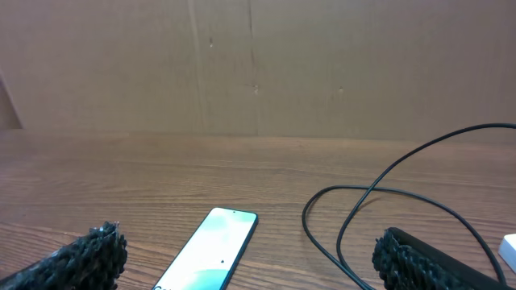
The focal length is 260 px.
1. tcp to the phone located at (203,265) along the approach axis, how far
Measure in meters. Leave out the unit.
0.146
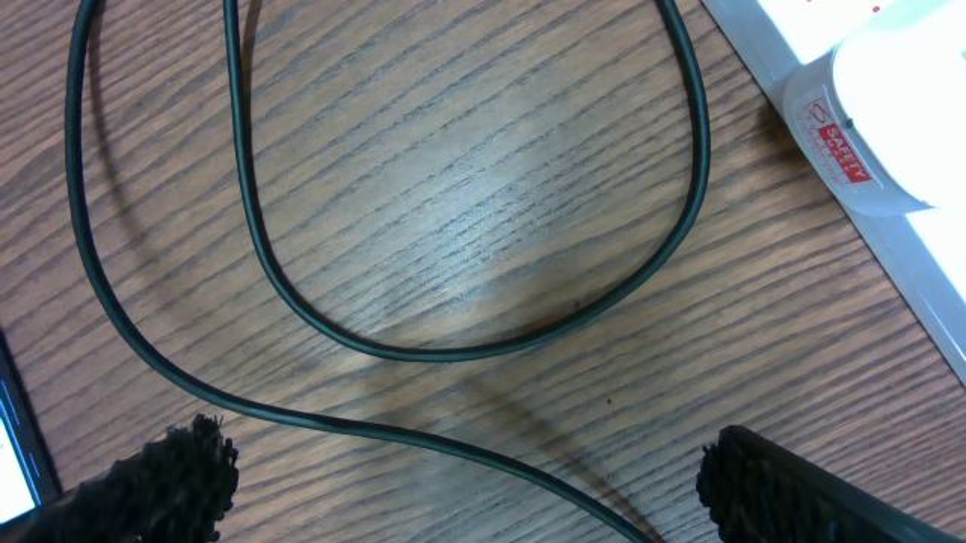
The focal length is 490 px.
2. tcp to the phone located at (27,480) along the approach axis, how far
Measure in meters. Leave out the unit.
0.058
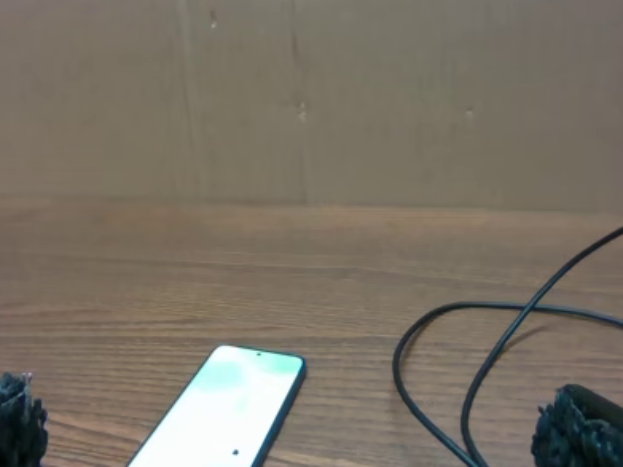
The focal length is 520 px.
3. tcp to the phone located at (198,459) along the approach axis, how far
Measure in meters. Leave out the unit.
0.146
